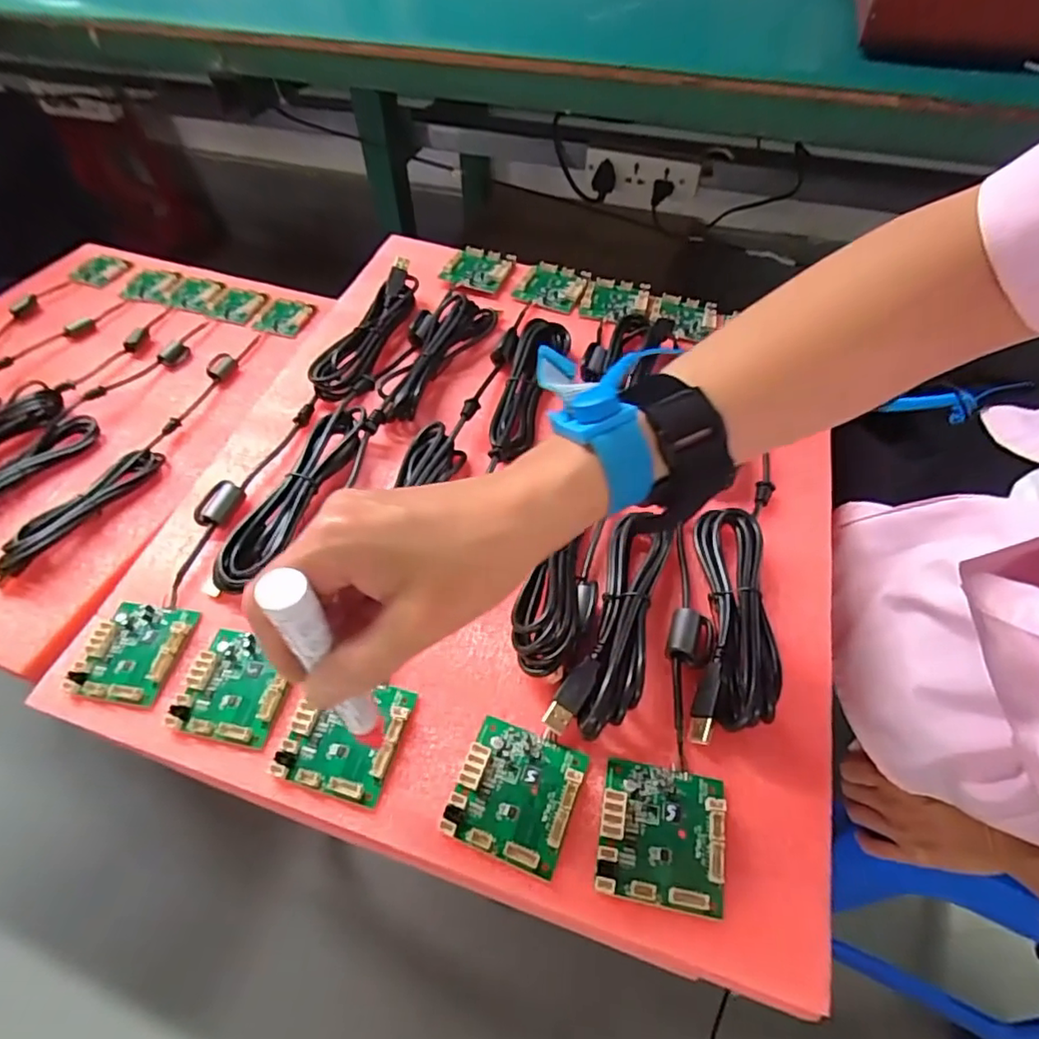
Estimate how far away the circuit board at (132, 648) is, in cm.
34.8
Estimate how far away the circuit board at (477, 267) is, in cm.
56.5
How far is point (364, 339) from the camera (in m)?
0.479
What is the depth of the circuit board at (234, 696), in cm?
33.0
